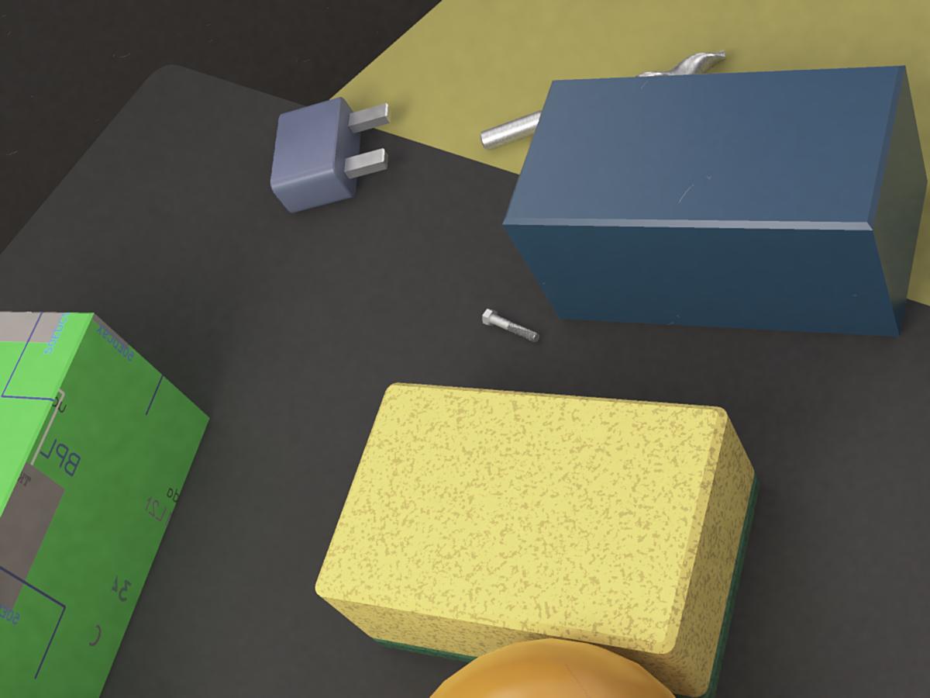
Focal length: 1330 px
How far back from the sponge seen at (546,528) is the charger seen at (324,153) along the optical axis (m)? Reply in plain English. It's 0.143 m deeper.
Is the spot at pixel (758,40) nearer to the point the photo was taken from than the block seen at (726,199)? no
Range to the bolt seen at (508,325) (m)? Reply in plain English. Roughly 0.416 m from the viewpoint.
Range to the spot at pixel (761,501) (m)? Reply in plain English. Its depth is about 0.355 m.
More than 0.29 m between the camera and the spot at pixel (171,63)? yes
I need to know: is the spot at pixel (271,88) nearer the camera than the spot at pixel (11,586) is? no
